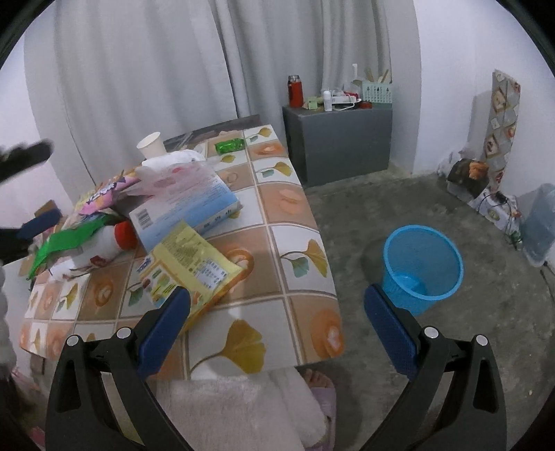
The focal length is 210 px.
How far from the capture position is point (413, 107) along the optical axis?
859 mm

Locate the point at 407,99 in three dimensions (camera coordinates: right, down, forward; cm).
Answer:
(75.4, -74.0, 87.1)

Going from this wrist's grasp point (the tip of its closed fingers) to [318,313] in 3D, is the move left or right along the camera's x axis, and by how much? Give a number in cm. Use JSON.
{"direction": "right", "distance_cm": 3.9}

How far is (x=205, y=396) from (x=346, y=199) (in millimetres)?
1041

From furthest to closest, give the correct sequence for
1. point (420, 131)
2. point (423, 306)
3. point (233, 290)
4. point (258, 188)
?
1. point (420, 131)
2. point (423, 306)
3. point (258, 188)
4. point (233, 290)

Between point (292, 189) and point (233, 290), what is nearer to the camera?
point (233, 290)

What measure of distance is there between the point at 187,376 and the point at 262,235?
0.17 m

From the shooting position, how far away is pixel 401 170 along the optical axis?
1170 millimetres

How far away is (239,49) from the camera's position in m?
0.77

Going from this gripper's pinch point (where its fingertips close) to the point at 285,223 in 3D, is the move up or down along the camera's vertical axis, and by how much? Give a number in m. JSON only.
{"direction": "up", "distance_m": 0.043}

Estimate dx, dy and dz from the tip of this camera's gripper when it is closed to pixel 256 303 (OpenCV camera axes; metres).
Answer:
(-0.018, 0.029, 0.051)

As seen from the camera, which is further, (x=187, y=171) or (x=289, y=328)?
(x=187, y=171)

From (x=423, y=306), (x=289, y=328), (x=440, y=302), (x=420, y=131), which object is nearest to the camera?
(x=289, y=328)

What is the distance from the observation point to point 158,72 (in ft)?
2.60

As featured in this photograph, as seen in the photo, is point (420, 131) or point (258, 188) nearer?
point (258, 188)

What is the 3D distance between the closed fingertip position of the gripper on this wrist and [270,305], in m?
0.06

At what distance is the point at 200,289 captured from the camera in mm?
172

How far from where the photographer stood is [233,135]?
522 mm

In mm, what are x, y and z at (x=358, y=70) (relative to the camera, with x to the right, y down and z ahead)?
(477, -911, 897)

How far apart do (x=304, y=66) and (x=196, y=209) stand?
1.22 meters

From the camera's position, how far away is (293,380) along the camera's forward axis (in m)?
0.21

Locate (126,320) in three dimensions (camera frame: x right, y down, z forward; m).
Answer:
(-0.164, 0.100, 0.179)

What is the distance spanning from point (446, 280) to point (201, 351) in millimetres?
658

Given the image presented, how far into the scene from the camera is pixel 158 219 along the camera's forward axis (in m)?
0.22

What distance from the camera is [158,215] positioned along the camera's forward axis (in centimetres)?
22.6

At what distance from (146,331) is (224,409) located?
13.7 cm
